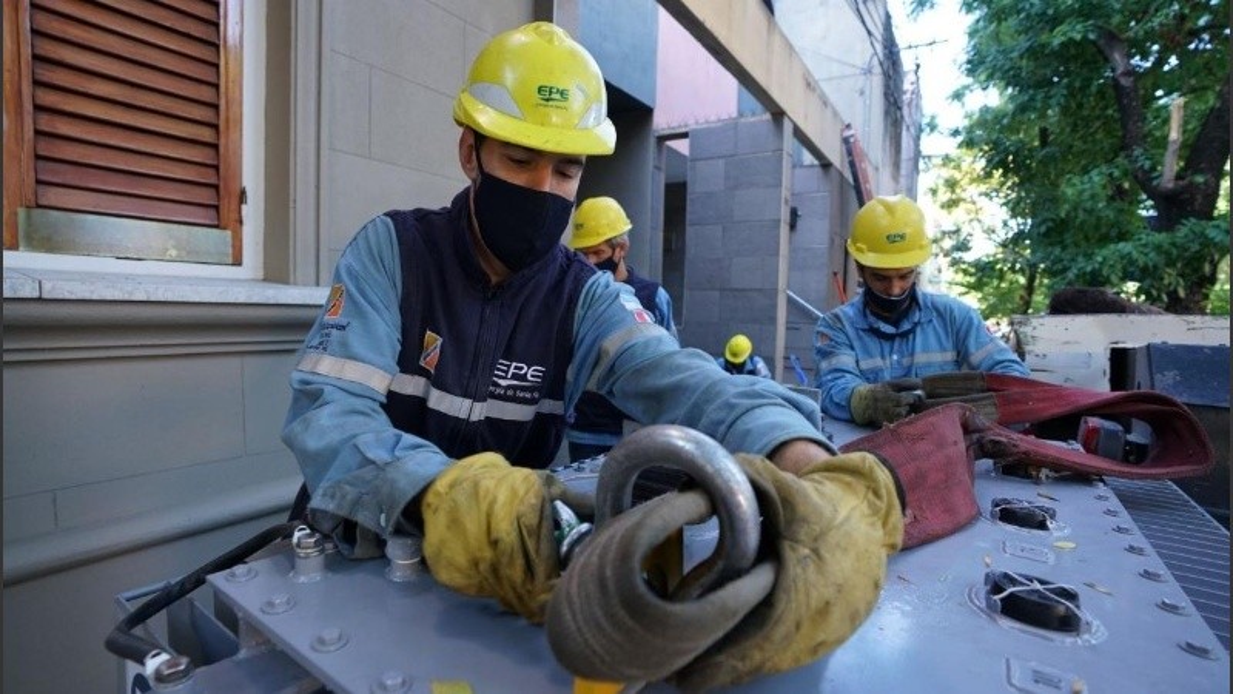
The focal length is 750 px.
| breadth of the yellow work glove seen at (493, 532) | 13.4 cm |
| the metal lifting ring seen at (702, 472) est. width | 11.3 cm |
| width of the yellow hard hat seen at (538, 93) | 21.6 cm |
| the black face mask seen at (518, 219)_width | 14.6 cm |
